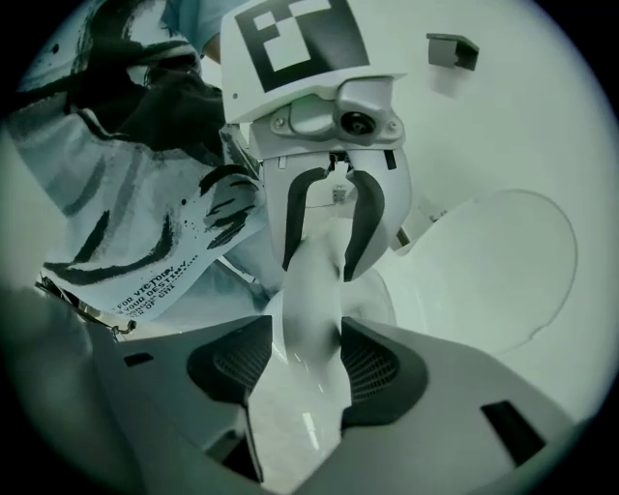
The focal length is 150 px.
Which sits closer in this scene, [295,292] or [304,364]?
[304,364]

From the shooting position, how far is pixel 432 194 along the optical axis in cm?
57.8

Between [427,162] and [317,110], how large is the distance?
0.801 metres

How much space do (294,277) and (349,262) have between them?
2.23 inches

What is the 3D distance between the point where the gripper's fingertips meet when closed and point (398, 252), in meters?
0.486

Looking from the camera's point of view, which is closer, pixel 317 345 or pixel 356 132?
pixel 317 345

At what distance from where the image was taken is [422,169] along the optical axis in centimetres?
59.8

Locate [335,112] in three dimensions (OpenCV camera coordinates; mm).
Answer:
(17, -89, 78)

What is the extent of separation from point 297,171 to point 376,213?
2.85 inches

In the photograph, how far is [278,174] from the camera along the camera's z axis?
0.361 feet

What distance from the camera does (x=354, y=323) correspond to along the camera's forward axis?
0.203 feet

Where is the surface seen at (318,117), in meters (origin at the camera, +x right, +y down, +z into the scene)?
(0.006, -0.091, 0.086)

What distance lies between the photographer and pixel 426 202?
634mm

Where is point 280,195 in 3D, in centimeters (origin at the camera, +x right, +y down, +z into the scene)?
(-2.4, -3.9, 11.4)

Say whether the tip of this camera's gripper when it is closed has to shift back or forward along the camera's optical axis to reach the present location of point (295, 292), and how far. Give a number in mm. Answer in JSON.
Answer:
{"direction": "back", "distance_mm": 29}

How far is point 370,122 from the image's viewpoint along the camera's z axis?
0.075 metres

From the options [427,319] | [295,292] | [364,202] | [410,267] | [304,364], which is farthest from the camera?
[410,267]

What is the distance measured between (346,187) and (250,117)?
683 mm

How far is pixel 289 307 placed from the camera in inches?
2.89

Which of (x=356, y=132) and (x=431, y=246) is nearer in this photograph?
(x=356, y=132)

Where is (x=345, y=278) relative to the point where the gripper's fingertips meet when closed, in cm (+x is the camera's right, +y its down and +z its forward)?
(4.1, -2.0, 2.9)

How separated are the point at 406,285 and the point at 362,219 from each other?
0.410 meters

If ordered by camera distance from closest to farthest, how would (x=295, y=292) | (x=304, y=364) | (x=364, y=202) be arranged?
(x=304, y=364), (x=295, y=292), (x=364, y=202)

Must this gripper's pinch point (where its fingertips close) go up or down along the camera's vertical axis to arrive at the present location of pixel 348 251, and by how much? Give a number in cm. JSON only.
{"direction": "up", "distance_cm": 4.6}

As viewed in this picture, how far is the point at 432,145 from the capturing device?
19.01 inches

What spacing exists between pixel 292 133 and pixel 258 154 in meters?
0.033

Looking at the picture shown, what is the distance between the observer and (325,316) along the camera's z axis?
0.233 ft
